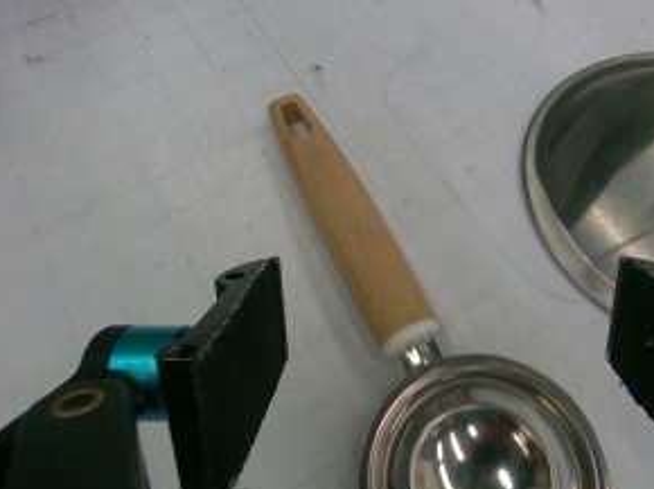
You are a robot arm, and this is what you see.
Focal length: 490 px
> How far should the jaws open to grab the wooden handle? Answer in a sentence.
The physical width of the wooden handle comes out to 22 mm.
